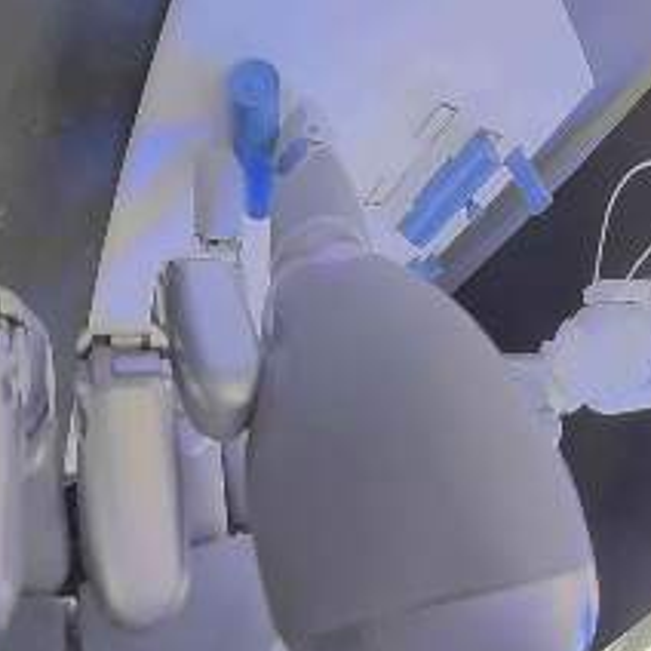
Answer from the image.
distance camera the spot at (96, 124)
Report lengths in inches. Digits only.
4
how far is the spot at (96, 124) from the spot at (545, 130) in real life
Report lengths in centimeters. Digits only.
36
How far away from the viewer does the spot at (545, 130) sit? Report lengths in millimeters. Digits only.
328
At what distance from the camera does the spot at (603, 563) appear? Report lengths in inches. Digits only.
33
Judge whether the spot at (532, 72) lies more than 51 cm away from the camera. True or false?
false
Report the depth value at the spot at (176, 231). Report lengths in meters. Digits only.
0.15
